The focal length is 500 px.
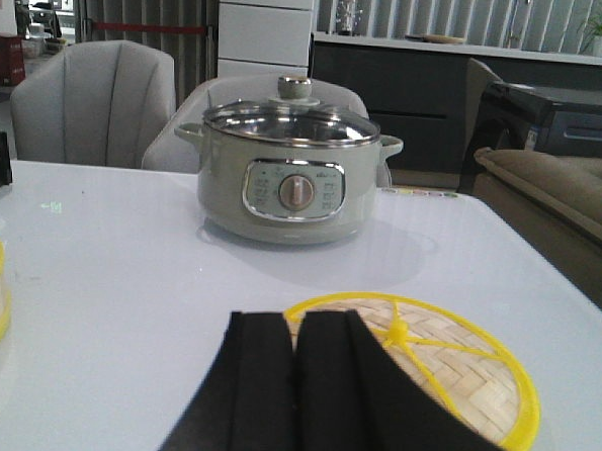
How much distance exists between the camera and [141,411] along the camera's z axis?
0.36 metres

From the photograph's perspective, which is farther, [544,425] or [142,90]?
[142,90]

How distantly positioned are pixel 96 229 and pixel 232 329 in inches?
22.93

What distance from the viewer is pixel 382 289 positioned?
55.9cm

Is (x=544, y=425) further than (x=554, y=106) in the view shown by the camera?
No

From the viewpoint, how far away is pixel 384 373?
91 mm

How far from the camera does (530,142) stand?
1.80 meters

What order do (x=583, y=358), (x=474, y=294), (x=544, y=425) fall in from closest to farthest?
(x=544, y=425) < (x=583, y=358) < (x=474, y=294)

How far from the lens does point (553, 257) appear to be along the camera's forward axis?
1.29 metres

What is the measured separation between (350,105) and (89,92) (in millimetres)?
888

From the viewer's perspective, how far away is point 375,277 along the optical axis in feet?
1.91

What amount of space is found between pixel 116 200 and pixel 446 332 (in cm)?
51.2

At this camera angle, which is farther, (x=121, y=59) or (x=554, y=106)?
(x=554, y=106)

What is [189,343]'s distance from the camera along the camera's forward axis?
437mm

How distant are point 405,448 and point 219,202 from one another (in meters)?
0.56

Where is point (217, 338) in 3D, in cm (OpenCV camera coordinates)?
(-7.5, 10.1, 44.7)

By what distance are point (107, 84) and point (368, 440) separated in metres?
1.59

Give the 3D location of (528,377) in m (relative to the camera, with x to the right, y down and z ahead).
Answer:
(0.183, 0.122, 0.411)

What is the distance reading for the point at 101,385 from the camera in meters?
0.38

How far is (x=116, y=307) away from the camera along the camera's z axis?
0.47 metres

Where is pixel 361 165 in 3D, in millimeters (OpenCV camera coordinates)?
(74, -74, 609)

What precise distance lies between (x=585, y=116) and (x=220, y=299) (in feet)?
5.50

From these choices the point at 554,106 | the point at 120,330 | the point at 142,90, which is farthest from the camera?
the point at 554,106
